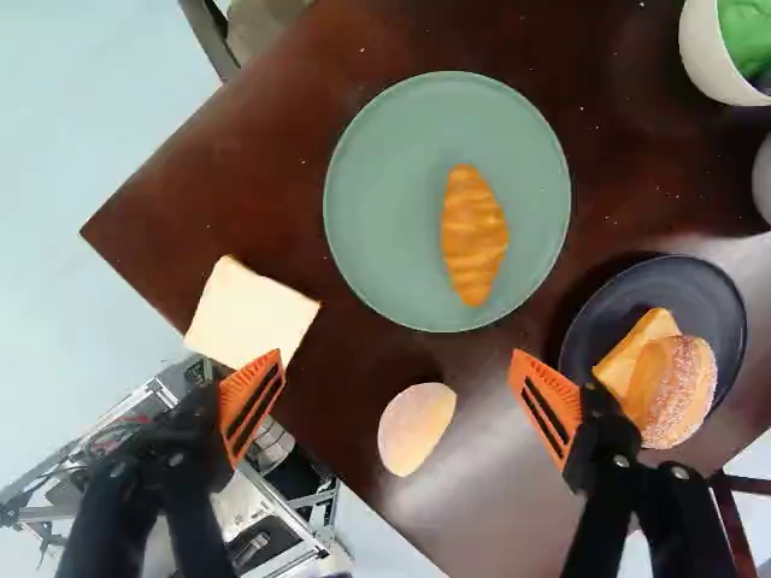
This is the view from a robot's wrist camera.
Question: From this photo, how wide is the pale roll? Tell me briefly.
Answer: 0.068m

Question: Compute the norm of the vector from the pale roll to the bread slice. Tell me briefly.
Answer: 0.213m

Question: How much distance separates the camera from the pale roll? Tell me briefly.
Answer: The camera is 0.303m from the pale roll.

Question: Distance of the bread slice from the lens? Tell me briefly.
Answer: The camera is 0.302m from the bread slice.

